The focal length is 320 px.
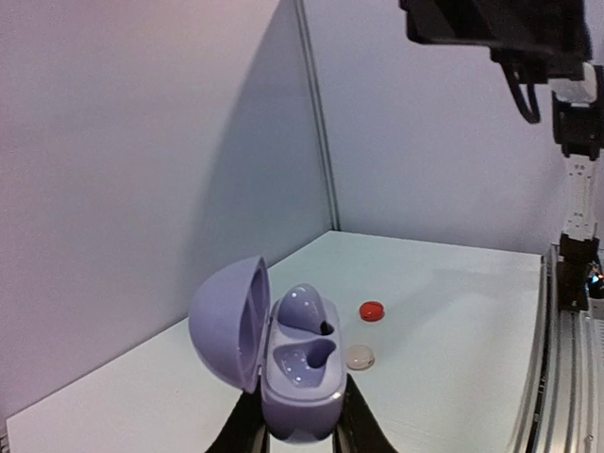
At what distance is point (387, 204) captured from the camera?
100.6 centimetres

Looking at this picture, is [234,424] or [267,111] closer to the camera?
[234,424]

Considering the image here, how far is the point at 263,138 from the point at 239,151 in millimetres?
99

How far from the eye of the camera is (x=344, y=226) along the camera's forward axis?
1151 millimetres

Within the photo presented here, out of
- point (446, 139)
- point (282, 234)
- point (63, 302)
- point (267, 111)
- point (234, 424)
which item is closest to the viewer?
point (234, 424)

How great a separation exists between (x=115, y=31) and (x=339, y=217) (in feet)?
2.997

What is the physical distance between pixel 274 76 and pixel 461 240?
741 millimetres

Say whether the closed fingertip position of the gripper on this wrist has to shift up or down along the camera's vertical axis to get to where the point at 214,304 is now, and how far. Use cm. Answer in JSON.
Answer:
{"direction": "up", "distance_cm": 3.3}

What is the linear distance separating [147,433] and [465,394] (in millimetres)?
489

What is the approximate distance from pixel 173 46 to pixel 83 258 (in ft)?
1.653

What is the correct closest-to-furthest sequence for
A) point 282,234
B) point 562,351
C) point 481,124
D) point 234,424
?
point 234,424 → point 562,351 → point 481,124 → point 282,234

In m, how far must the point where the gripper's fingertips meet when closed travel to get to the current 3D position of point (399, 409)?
0.392

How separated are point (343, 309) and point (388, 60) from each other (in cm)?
69.5

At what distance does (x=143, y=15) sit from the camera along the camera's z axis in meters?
0.557

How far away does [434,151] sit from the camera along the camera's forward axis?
2.779ft

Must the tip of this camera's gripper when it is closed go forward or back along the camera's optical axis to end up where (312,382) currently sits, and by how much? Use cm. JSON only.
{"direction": "back", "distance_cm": 2.4}

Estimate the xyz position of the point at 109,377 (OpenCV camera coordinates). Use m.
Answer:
(-0.385, 0.315, 0.519)

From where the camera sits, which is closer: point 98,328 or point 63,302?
point 63,302

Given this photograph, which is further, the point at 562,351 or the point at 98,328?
the point at 98,328

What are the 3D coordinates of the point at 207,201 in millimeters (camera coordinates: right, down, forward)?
(-222, -50, 753)

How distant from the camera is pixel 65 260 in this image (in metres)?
0.501

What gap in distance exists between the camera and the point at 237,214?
830mm

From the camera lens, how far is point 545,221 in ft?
2.271

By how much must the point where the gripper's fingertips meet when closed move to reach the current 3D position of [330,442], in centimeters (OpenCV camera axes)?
(4.1, 24.0, 26.5)

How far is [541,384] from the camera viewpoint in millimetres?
347

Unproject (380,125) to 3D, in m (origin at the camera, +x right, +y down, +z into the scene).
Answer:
(0.248, -0.296, 0.927)

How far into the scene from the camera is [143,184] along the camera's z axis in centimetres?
62.5
